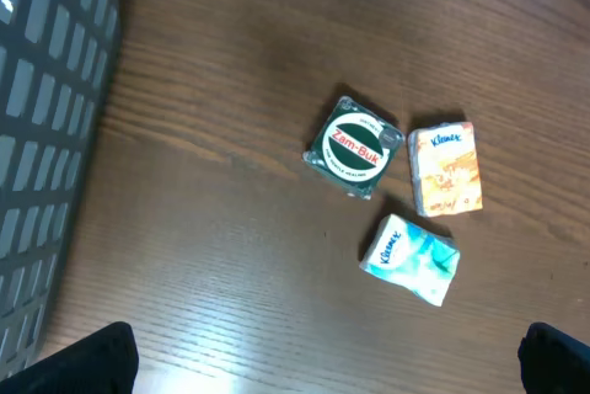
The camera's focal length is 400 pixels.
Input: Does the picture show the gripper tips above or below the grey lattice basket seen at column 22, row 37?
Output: Below
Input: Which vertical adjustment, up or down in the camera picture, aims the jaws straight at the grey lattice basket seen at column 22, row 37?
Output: up
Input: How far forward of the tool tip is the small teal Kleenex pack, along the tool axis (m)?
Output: 0.200
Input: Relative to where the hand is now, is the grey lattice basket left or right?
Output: left
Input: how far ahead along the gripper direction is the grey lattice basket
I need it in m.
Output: 0.120
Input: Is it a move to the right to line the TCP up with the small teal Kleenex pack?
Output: Yes
